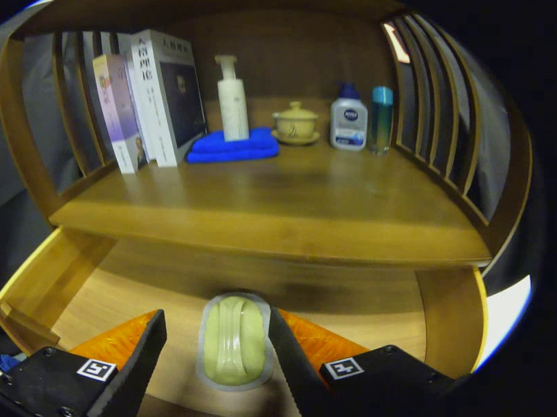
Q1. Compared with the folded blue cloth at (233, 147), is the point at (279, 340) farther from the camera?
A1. no

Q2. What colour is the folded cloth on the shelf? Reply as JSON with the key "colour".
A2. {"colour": "blue"}

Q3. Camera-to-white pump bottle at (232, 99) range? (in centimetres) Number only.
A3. 32

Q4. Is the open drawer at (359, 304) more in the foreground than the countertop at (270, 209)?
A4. no

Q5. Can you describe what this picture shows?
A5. A gripper reaches toward a green, rounded object in an open wooden drawer, below a shelf holding books, bottles, a folded blue cloth and a small lidded cup.

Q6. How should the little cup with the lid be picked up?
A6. Gently, keeping it upright with the lid on.

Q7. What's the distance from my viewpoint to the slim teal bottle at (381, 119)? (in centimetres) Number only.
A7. 33

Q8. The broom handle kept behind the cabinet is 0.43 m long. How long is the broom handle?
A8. The broom handle is 0.43 m long.

